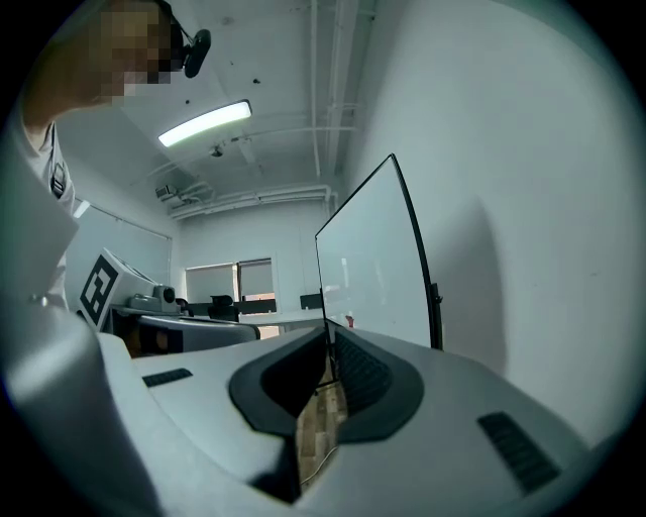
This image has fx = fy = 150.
distance from camera to the whiteboard at (373, 264): 0.76 m
farther from camera (the spot at pixel (216, 137) vs the spot at pixel (226, 270)): the spot at pixel (226, 270)
farther from viewpoint the spot at pixel (448, 275) vs the spot at pixel (194, 268): the spot at pixel (194, 268)
farther item, the spot at pixel (312, 182) vs the spot at pixel (340, 139): the spot at pixel (312, 182)
the spot at pixel (197, 221) depth: 2.74 m
